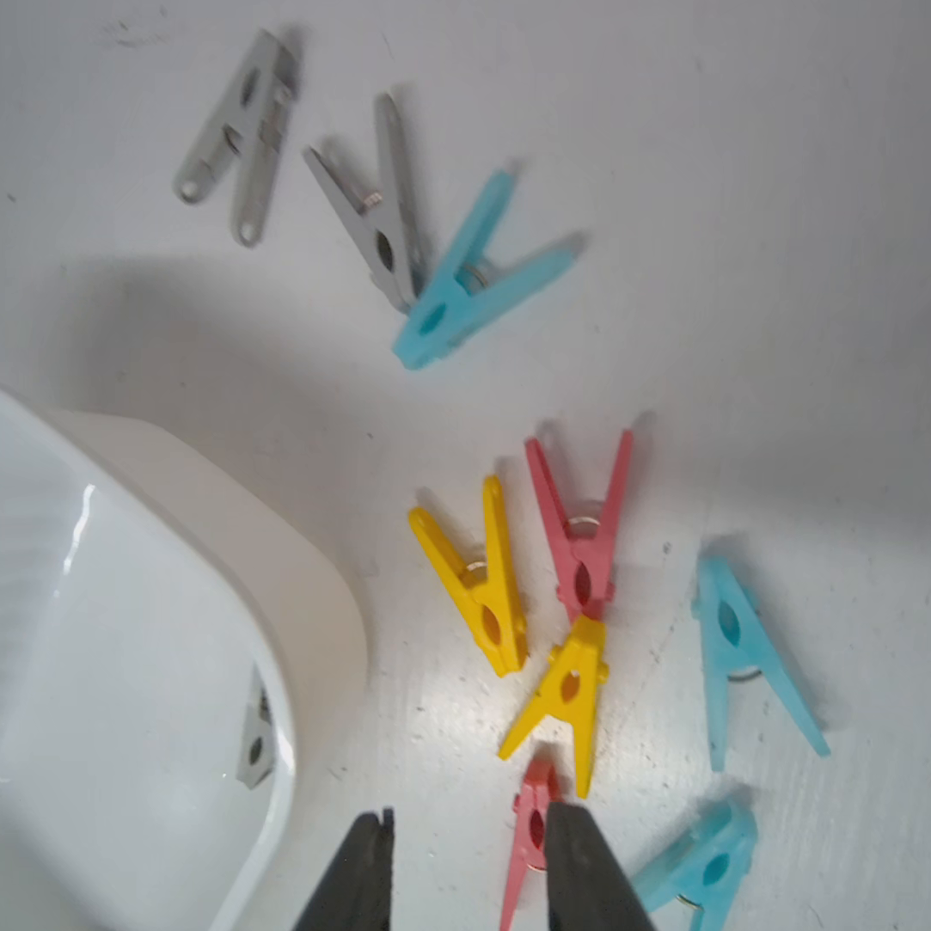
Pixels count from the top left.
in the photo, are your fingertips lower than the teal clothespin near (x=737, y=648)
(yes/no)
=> yes
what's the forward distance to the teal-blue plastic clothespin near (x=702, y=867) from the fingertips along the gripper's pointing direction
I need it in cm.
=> 4.2 cm
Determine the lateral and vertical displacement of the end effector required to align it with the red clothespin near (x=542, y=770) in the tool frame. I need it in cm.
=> 3.3 cm right; 6.1 cm down
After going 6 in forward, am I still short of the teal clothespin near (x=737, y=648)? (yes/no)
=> no
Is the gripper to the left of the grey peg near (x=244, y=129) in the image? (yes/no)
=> no
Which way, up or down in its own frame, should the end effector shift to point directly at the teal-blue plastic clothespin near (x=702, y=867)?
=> down
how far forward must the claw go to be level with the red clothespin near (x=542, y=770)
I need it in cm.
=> 6.2 cm
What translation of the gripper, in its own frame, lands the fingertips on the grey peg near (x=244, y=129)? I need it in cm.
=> 6.2 cm left; 10.4 cm up; 15.4 cm forward
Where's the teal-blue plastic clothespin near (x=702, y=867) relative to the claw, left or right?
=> right
